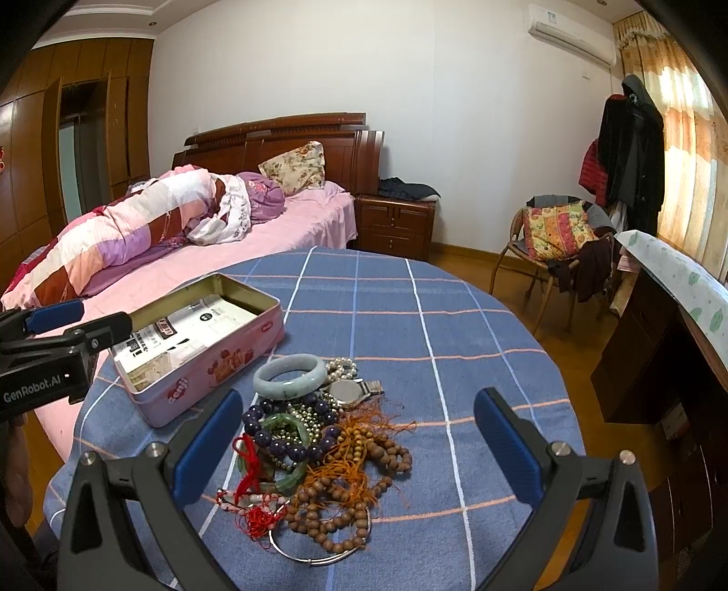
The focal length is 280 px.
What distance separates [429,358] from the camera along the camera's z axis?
1.004 ft

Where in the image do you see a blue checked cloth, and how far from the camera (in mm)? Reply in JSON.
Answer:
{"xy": [455, 328], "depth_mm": 349}

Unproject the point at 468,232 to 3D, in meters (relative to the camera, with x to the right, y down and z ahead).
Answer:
(0.914, -0.624, 2.048)

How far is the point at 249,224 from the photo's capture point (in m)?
1.13

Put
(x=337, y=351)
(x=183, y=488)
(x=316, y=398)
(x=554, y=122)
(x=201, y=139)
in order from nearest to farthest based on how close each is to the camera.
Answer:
1. (x=183, y=488)
2. (x=316, y=398)
3. (x=337, y=351)
4. (x=554, y=122)
5. (x=201, y=139)

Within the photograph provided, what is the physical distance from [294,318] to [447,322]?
8.04 inches

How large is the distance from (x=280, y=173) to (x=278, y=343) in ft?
5.63

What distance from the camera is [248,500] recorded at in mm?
158

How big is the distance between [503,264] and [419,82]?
62.48 inches

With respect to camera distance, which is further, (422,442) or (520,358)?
(520,358)

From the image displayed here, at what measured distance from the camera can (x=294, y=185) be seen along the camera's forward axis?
164.3 cm

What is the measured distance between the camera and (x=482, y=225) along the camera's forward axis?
6.506ft

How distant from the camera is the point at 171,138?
2079mm

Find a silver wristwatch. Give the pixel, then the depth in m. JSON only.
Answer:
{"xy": [348, 392], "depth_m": 0.258}

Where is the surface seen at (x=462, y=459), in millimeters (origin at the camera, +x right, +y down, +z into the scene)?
(89, 124, 195)

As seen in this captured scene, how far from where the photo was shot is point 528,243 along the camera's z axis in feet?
4.01

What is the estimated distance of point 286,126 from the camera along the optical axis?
1.77 meters

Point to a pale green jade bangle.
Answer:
(290, 376)

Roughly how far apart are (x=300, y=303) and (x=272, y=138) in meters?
2.04

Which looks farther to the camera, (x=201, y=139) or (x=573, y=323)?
(x=201, y=139)

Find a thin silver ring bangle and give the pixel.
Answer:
(319,557)
